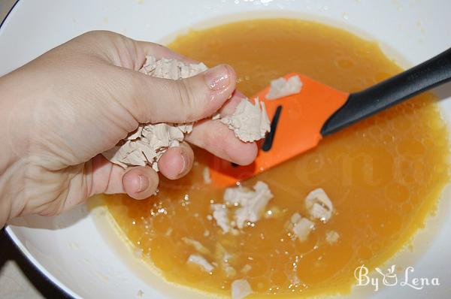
The real-world length of the spatula head at pixel x=287, y=128 comes to approximately 8.8 cm.
From the viewpoint of this photo, the spatula head at pixel x=287, y=128 is 43.8 cm away.
